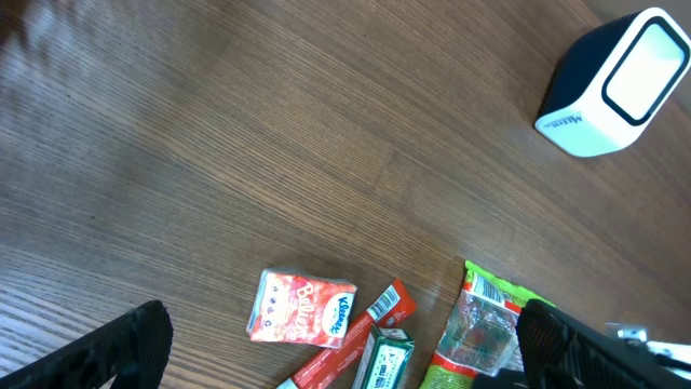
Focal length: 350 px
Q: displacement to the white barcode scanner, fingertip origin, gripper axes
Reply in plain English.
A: Relative to the jaws and in their own frame, the white barcode scanner is 25.8 centimeters right, 3.6 centimeters up and 27.2 centimeters forward.
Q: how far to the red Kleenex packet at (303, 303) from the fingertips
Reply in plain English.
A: The separation between the fingertips and the red Kleenex packet at (303, 303) measures 17.4 centimeters.
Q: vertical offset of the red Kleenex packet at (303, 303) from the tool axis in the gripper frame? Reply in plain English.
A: For the arm to point straight at the red Kleenex packet at (303, 303), its up/down shift in gripper coordinates is 11.4 centimeters down.
